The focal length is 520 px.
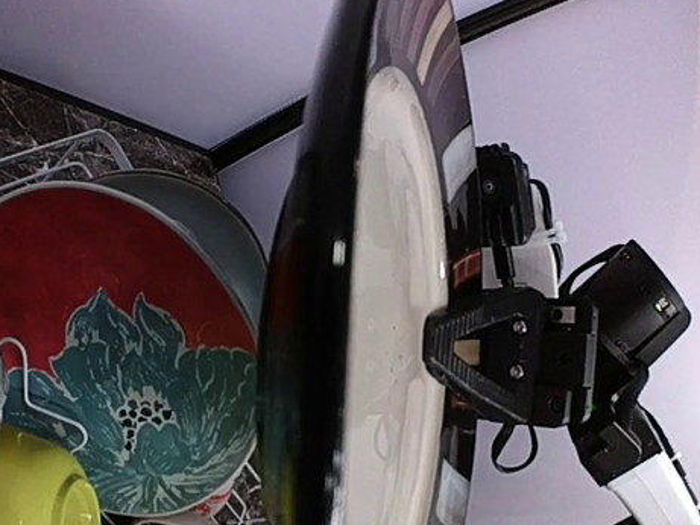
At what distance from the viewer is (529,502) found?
0.705m

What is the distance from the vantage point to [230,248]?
1.186 ft

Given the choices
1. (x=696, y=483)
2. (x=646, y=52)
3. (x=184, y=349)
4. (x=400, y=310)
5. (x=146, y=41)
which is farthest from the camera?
(x=646, y=52)

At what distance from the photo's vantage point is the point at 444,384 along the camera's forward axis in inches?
8.34

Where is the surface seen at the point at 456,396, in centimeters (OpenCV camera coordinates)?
(4.7, 5.9, 22.1)

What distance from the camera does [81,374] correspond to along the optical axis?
10.88 inches

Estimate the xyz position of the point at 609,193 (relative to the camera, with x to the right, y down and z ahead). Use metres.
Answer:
(0.380, -0.105, 0.696)

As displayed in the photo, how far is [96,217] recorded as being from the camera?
0.241 metres

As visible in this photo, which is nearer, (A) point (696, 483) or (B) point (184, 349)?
(B) point (184, 349)

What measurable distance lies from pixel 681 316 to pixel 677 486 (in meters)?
0.175

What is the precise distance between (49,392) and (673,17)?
0.937 metres

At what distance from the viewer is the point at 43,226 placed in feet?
0.794

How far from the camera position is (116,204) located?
0.234 metres

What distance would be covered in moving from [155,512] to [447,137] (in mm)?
278

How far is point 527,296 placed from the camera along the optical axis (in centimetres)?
23.6

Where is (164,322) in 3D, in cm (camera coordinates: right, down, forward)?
(-10.0, 3.2, 26.7)

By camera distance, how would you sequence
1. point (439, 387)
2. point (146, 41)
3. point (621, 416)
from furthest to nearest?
point (146, 41)
point (621, 416)
point (439, 387)

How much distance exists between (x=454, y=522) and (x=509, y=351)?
0.083 meters

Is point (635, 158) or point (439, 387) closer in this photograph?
point (439, 387)

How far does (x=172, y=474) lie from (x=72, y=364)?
91mm

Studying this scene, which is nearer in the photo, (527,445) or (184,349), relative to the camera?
(184,349)

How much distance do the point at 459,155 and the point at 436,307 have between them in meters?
0.061

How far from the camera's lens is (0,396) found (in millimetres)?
214
